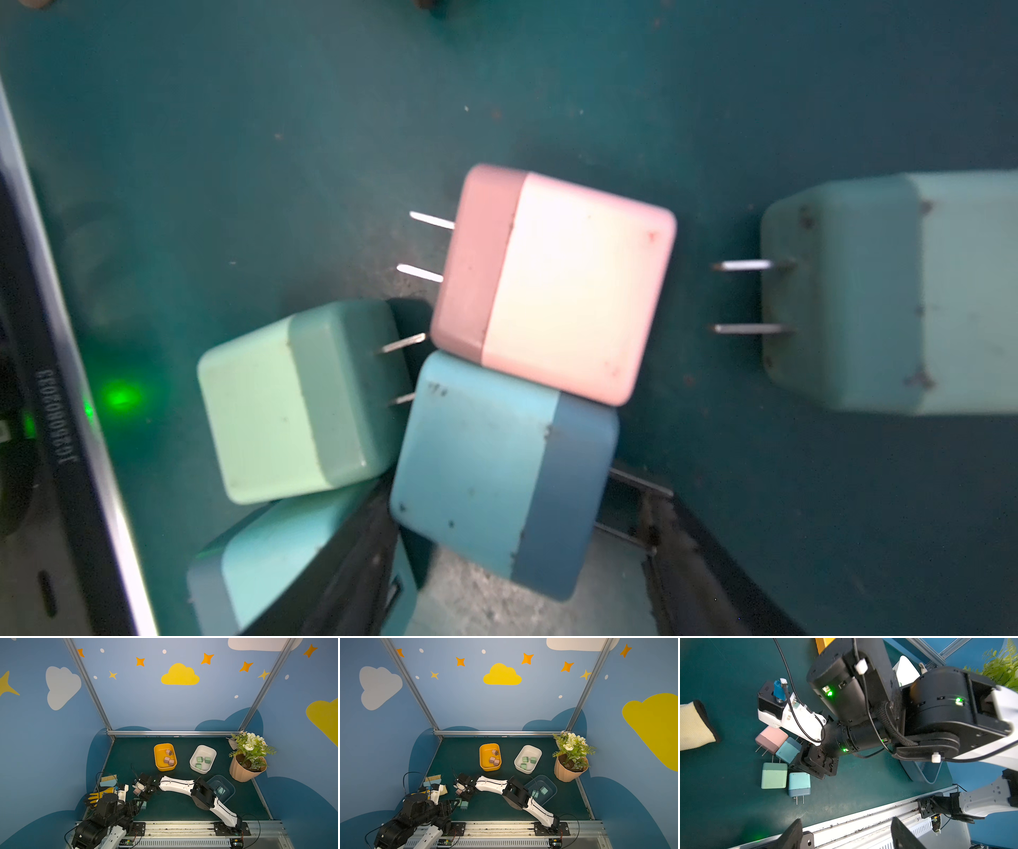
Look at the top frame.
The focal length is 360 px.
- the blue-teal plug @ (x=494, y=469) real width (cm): 4.3
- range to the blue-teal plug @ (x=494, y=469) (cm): 7.5
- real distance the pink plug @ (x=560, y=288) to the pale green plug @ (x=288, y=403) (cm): 7.3
